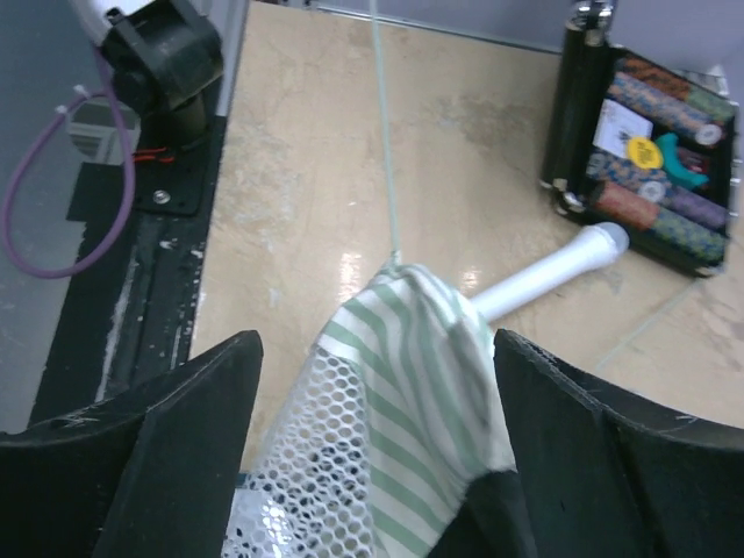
remaining stroke from the fingertips to the thin white pole seen at x=384, y=140 ... 39.1 centimetres
